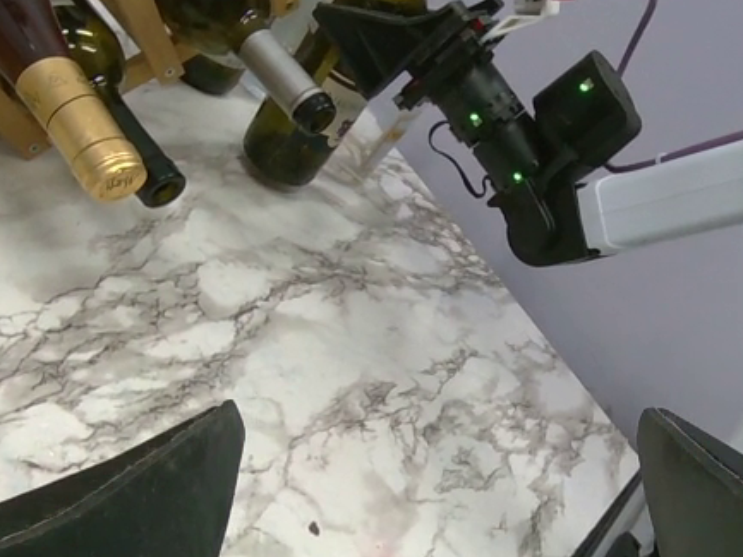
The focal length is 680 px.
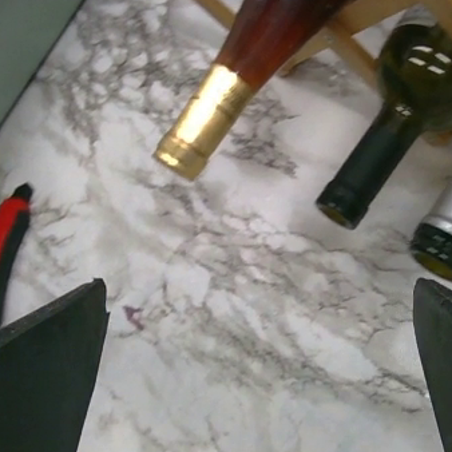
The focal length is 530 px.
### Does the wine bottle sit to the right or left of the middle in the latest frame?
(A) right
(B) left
A

